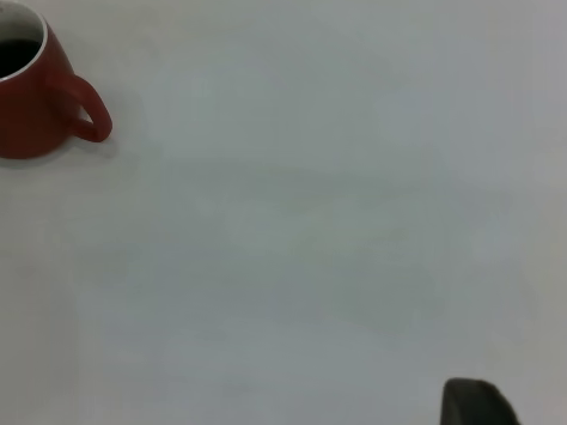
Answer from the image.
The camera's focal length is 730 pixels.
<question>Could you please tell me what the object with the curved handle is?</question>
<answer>It is a mug.</answer>
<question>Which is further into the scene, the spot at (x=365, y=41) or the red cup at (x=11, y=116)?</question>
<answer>The spot at (x=365, y=41).</answer>
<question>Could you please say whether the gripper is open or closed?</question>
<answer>I'm sorry, but I can't tell, as only one dark tip, which may be part of the gripper, is in view.</answer>
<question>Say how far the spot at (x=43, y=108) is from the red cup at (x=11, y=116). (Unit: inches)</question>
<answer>About 0.9 inches.</answer>
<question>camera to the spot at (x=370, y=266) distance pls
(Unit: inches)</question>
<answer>About 21.1 inches.</answer>
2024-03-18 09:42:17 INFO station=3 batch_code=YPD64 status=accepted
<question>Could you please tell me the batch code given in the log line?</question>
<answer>YPD64</answer>
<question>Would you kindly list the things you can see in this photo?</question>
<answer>A red mug, a pale surface, and a dark tip at the edge.</answer>
